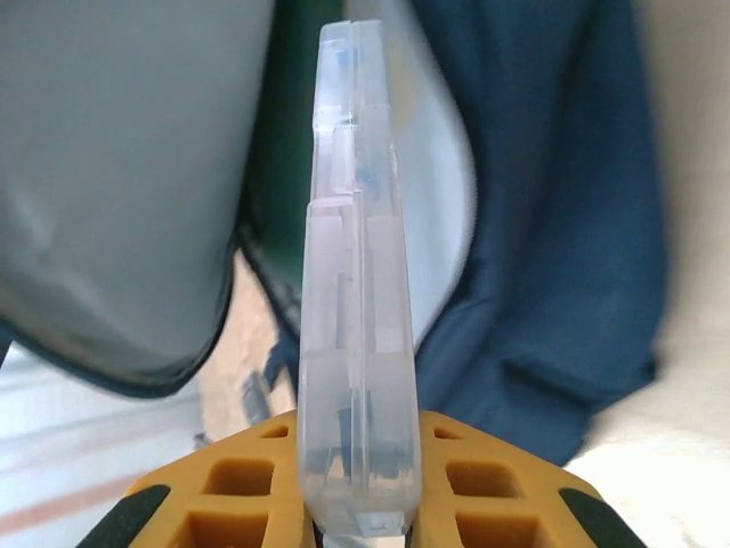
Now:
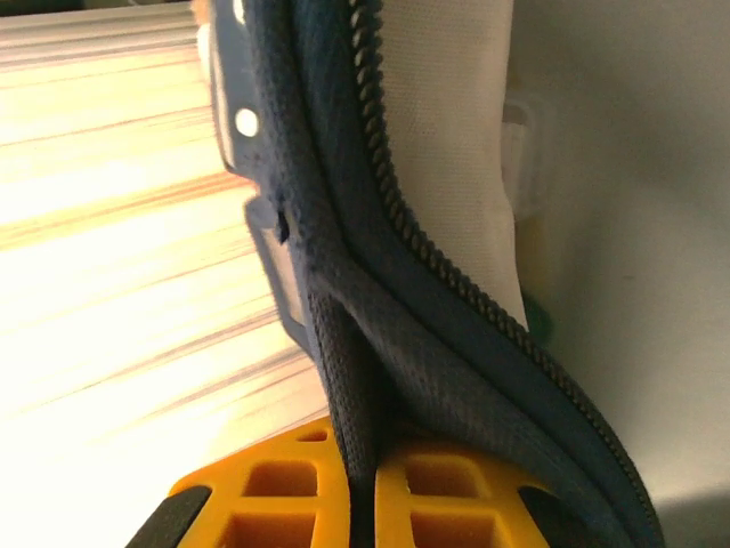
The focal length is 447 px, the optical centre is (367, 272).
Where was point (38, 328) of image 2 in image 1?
out of view
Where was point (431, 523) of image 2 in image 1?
on the gripper
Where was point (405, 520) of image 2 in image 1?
on the gripper
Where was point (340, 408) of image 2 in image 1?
moved
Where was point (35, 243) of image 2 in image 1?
out of view
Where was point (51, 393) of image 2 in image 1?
out of view
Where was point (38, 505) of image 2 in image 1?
out of view
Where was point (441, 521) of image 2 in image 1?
on the gripper
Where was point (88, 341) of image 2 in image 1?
out of view
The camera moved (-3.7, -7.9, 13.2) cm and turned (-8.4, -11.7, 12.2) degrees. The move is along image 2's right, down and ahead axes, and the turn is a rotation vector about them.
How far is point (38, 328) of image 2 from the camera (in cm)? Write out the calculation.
In image 1: out of view, so can't triangulate
Depth by eye ≈ 60.2 cm
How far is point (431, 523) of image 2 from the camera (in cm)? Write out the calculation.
In image 1: it moves with the camera, so can't triangulate
Depth by eye ≈ 5.9 cm
